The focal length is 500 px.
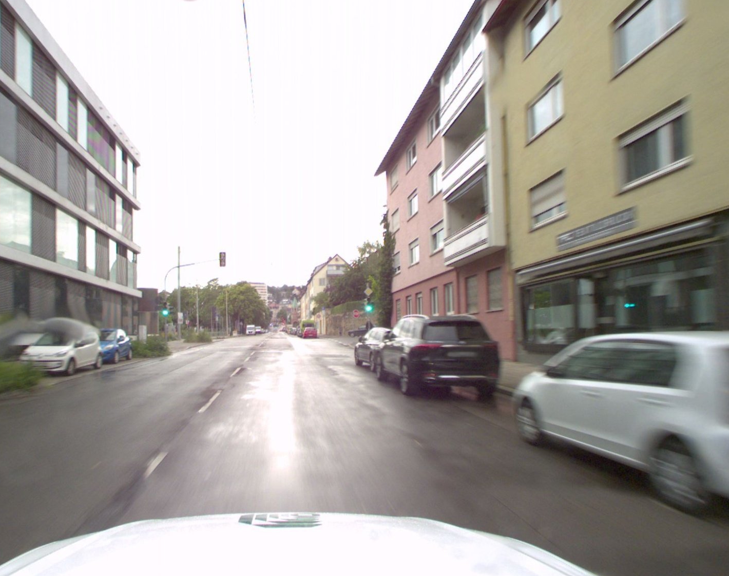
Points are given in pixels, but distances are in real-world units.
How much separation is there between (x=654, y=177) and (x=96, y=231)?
28966 millimetres

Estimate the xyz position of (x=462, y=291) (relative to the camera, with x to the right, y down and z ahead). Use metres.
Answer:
(3.96, 0.23, 22.63)

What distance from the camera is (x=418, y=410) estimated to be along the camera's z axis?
9.07 metres

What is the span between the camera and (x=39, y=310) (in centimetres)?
2160

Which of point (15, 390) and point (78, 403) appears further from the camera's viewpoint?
point (15, 390)

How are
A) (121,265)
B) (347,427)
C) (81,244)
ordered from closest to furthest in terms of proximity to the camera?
(347,427) < (81,244) < (121,265)

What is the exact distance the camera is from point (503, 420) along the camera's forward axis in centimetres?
848

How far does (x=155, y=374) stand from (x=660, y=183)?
14000 mm

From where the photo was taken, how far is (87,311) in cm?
2730

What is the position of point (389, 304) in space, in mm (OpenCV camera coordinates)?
(1401, 1220, 35414)

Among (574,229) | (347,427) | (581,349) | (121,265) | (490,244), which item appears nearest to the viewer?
(581,349)

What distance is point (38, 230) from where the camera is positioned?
21.8 metres

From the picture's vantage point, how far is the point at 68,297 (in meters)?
24.8

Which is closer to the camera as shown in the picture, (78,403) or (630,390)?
(630,390)

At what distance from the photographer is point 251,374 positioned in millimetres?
14631

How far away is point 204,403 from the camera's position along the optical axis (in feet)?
30.1

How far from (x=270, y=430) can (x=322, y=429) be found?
29.6 inches

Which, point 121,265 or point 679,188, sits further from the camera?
point 121,265

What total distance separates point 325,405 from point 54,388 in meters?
7.82

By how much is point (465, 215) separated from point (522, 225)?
5.24m

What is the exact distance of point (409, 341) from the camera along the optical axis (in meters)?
11.1

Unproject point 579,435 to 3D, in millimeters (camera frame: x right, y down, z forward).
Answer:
(2251, 1602, 5828)

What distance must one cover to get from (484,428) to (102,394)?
26.5 ft
